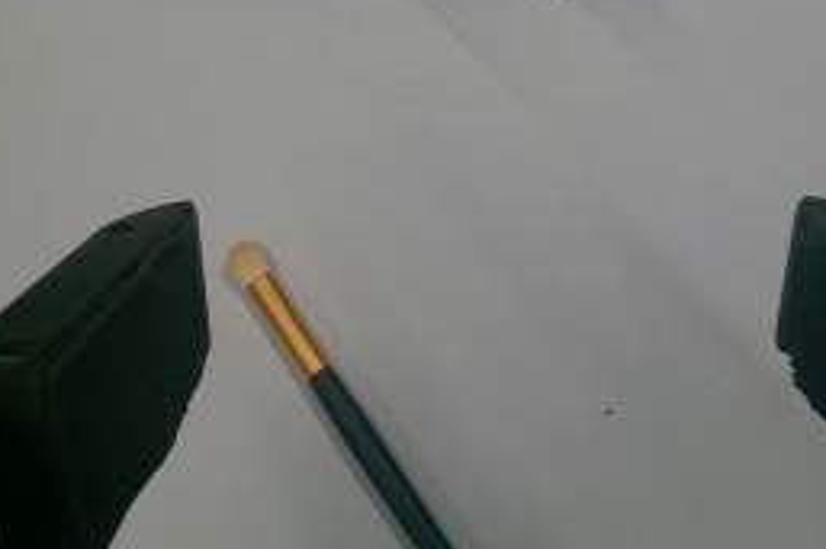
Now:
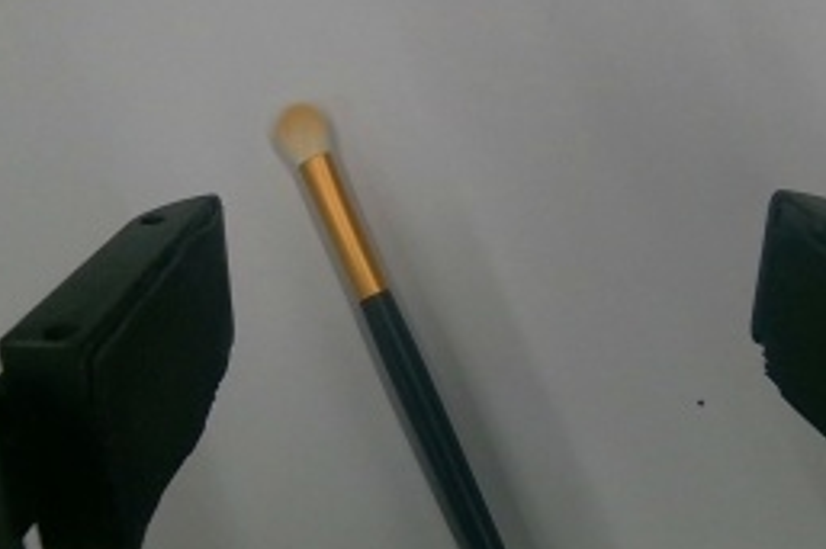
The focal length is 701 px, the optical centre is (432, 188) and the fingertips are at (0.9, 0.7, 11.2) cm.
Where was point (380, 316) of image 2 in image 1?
[327, 388]
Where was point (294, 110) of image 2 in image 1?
[239, 247]
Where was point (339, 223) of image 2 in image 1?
[283, 322]
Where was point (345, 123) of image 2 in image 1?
[284, 254]
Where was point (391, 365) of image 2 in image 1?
[341, 426]
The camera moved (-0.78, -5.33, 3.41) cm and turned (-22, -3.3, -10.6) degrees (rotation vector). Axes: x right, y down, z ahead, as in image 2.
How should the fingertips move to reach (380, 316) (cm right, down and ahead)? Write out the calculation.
In image 1: (327, 388)
Lens distortion: small
Corrected for the turn = (327, 388) rotated by (22, 3.3, 10.6) degrees = (361, 96)
Shift in y = 96 - 316 = -220 px
Pixels from centre = 96 - 188 = -92 px
Depth = (focal length * move down - pixels from centre * move ahead) / shift = (701 * (-5.33) - (-92) * 3.41) / (-220) = (-3736.33 - (-313.72)) / (-220) = -3422.61 / (-220) = 15.6 cm
Right of the camera = (x - centre x) * depth / focal length = (380 - 432) * 15.6 / 701 = -1.2 cm
Down from the camera = (y - centre y) * depth / focal length = (316 - 188) * 15.6 / 701 = 2.8 cm
Offset = (right, down, depth) - fingertips = (-1.2, 2.8, 15.6) - (0.9, 0.7, 11.2) = (-2.1, 2.1, 4.4) cm
Would closing now pinch that exact spot? no
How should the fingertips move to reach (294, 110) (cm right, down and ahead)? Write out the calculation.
In image 1: (239, 247)
Lens distortion: small
Corrected for the turn = (239, 247) rotated by (22, 3.3, 10.6) degrees = (291, -61)
Shift in y = -61 - 110 = -171 px
Pixels from centre = -61 - 188 = -249 px
Depth = (focal length * move down - pixels from centre * move ahead) / shift = (701 * (-5.33) - (-249) * 3.41) / (-171) = (-3736.33 - (-849.09)) / (-171) = -2887.24 / (-171) = 16.9 cm
Right of the camera = (x - centre x) * depth / focal length = (294 - 432) * 16.9 / 701 = -3.3 cm
Down from the camera = (y - centre y) * depth / focal length = (110 - 188) * 16.9 / 701 = -1.9 cm
Offset = (right, down, depth) - fingertips = (-3.3, -1.9, 16.9) - (0.9, 0.7, 11.2) = (-4.2, -2.6, 5.7) cm
Would closing now pinch that exact spot? no
